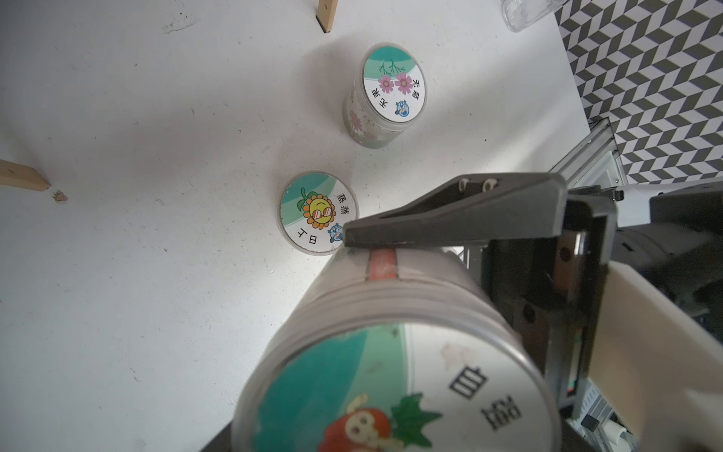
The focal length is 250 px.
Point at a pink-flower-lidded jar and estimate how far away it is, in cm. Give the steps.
Position in the image: (385, 102)
Edge pixels: (354, 83), (420, 113)
Apparent size = √((420 - 354)² + (113 - 83)²) = 72 px
Actual size ≈ 8.2 cm
Distance = focal length × actual size / apparent size = 250 × 8.2 / 72 = 28.5 cm
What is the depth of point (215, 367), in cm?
30.5
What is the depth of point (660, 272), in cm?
12.2
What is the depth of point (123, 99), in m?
0.26
